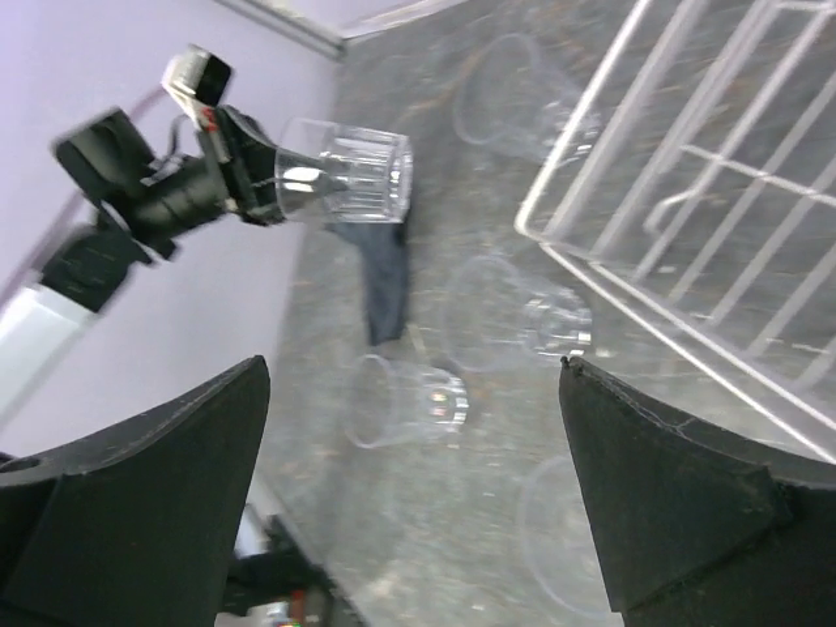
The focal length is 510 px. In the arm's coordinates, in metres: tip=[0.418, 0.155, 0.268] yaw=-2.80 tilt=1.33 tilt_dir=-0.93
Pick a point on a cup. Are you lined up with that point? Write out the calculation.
Cup: pixel (399, 401)
Going straight down, the gripper lands at: (735, 421)
Error right in the image ≈ -0.336 m
Error up in the image ≈ 0.046 m
Image right, in the arm's axes = (cos(yaw), sin(yaw)) = (cos(-2.80), sin(-2.80)) = (-0.942, -0.335)
Image up, in the arm's axes = (-sin(yaw), cos(yaw)) = (0.335, -0.942)
Move = error right · image right + error up · image up = -0.336 · (-0.942, -0.335) + 0.046 · (0.335, -0.942) = (0.332, 0.069) m
Goal = tip + move = (0.418, 0.155) + (0.332, 0.069) = (0.750, 0.224) m
Length of the move = √(0.332² + 0.069²) = 0.339 m
Lined up (within 0.02 m)? 0.339 ≥ 0.02, so no
